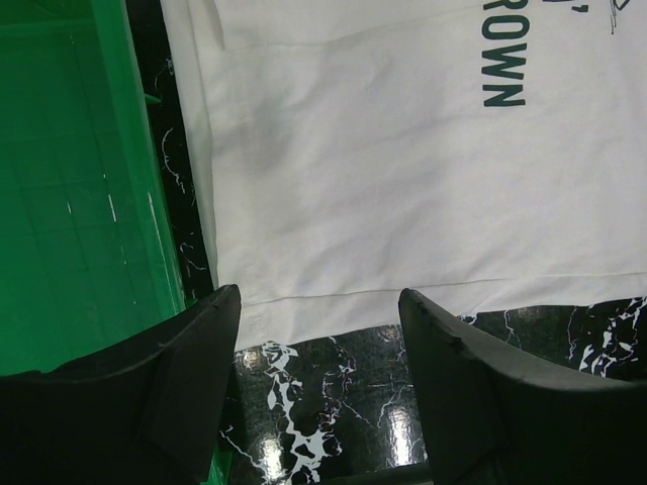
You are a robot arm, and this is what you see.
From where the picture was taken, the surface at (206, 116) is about 239 millimetres away.
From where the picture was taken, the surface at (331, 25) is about 235 millimetres away.
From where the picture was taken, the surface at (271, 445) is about 305 millimetres away.
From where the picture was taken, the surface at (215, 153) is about 244 millimetres away.
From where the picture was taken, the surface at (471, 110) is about 255 millimetres away.
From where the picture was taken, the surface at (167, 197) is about 251 millimetres away.
